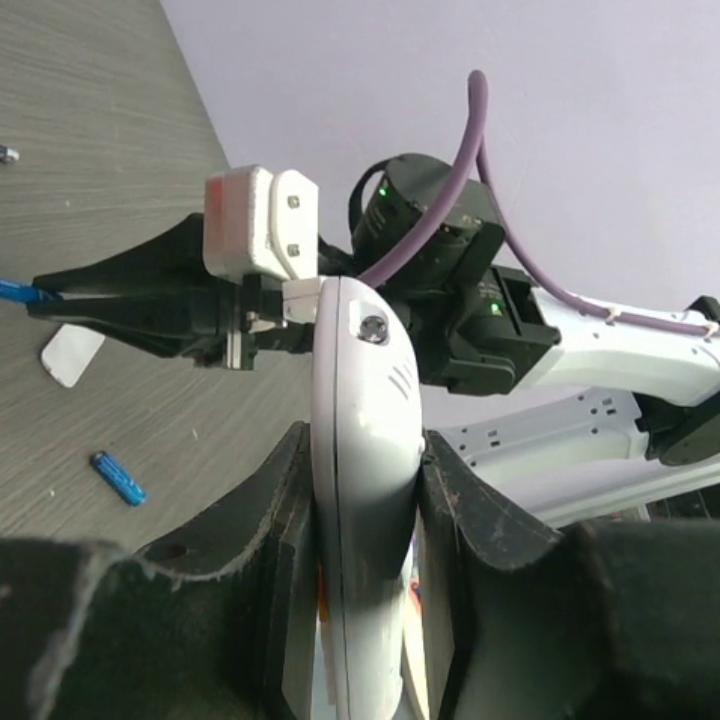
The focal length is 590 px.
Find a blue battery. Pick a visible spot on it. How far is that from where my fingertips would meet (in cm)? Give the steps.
Where the fingertips would meet: pixel (367, 434), depth ≈ 14.9 cm
Blue battery: pixel (116, 478), depth ≈ 36.0 cm
Forward = object depth - fingertip depth = 36.0 - 14.9 = 21.1 cm
Right of the fingertips ≈ -15.8 cm
Down from the fingertips ≈ 5.3 cm
Total distance = sqrt(forward^2 + right^2 + down^2) = sqrt(21.1^2 + (-15.8)^2 + 5.3^2) = 26.9 cm
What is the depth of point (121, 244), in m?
0.46
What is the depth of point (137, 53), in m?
0.61
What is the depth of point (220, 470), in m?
0.49
